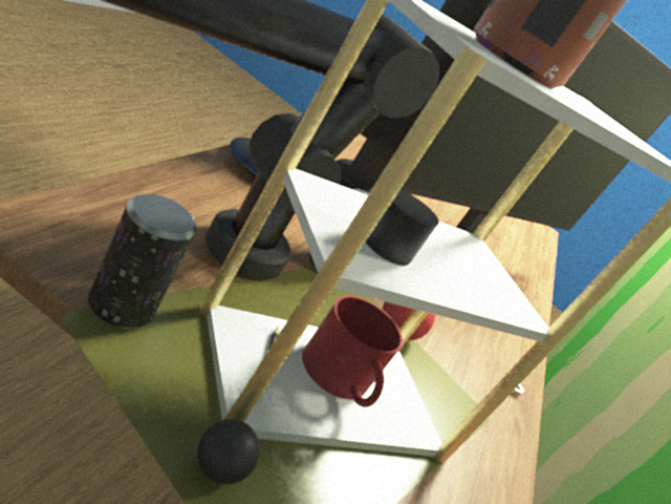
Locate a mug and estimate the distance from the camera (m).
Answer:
[348,356], 0.615 m

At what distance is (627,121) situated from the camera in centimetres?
109.9

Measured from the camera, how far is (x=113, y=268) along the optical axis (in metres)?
0.541

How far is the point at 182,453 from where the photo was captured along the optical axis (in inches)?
19.68

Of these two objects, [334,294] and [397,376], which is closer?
[397,376]

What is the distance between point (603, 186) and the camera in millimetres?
1225

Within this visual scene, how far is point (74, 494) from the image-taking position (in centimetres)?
120.4

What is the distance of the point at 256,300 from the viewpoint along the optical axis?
0.723m

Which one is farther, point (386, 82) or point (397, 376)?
point (397, 376)

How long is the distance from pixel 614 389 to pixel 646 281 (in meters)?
0.362

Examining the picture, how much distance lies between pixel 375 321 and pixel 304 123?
256 mm

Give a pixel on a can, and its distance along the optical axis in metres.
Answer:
[141, 260], 0.530 metres

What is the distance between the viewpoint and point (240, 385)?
58.0cm

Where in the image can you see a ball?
(229, 452)

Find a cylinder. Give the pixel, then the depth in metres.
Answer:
[403,229], 0.505 metres

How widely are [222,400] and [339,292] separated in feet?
1.026

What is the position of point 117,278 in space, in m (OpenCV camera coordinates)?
(-0.199, 0.025, 0.542)

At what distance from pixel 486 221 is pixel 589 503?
22.76 inches

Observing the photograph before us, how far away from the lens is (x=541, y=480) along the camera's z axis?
1191mm

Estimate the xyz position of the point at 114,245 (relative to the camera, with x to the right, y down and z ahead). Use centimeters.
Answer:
(-20.1, -0.6, 53.7)

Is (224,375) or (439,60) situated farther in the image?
(439,60)
